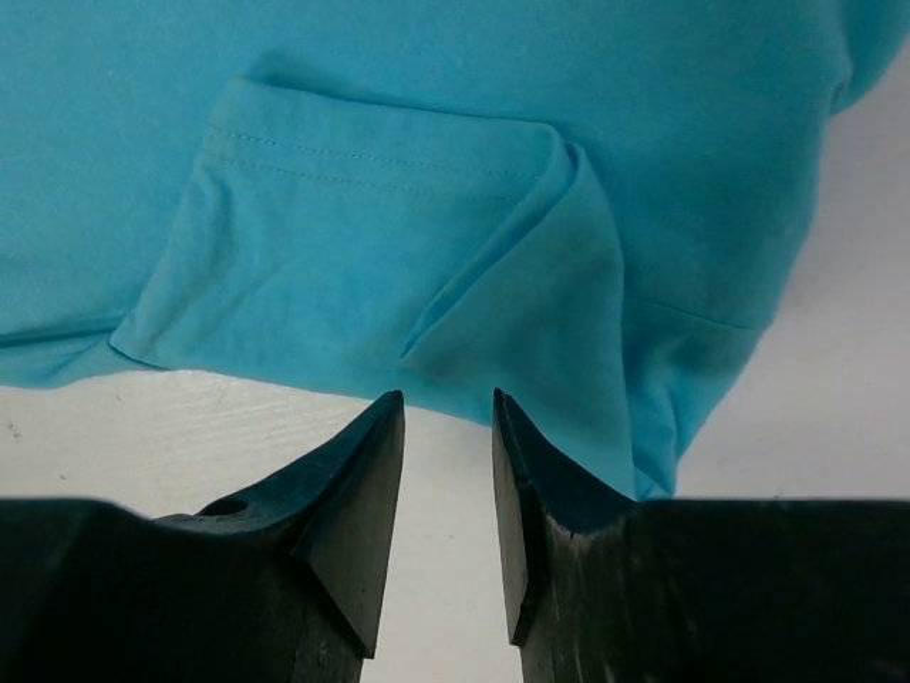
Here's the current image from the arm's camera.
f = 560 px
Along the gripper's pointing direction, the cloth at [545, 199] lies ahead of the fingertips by 0.037 metres.
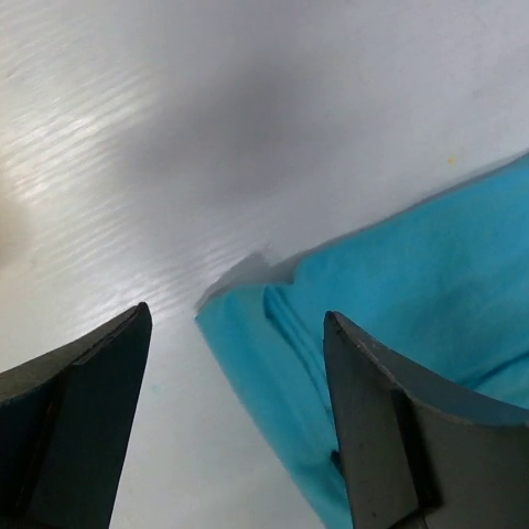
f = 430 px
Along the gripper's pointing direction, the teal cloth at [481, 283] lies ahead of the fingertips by 0.077 metres.
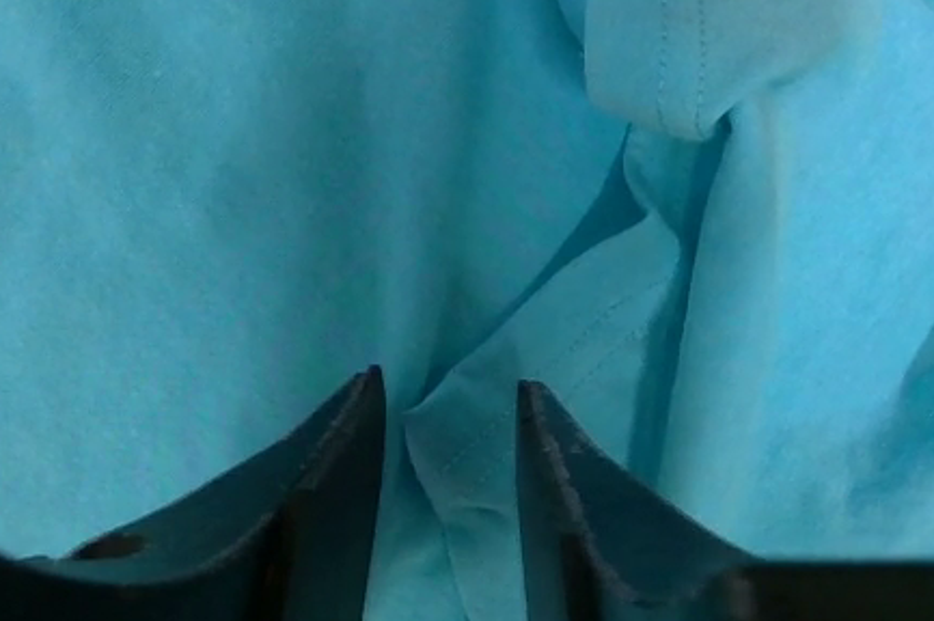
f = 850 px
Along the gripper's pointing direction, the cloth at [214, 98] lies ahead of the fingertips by 0.039 metres.
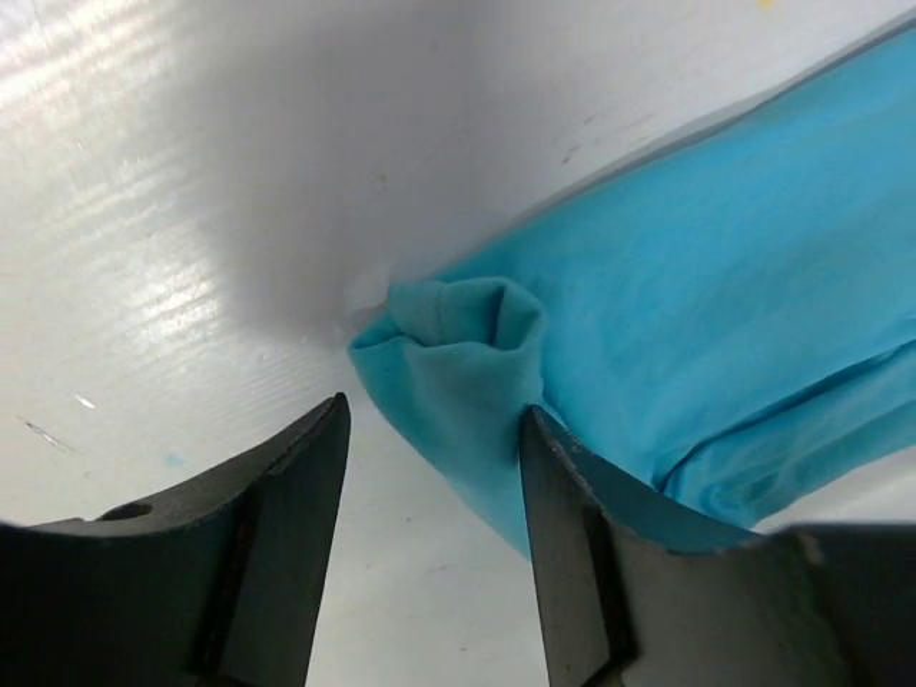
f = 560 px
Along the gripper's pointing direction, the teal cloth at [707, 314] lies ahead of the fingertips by 0.051 metres.
